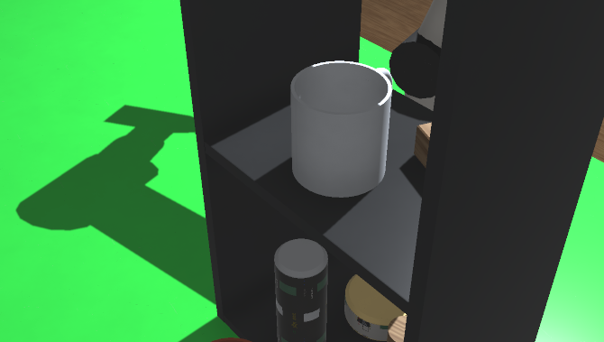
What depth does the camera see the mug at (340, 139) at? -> around 0.555 m
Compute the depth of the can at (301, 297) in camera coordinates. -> around 0.695 m
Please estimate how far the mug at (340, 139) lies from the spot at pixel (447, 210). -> around 0.137 m
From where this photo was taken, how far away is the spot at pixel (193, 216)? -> around 0.959 m
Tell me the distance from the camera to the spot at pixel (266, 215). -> around 0.772 m
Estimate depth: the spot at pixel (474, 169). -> around 0.441 m
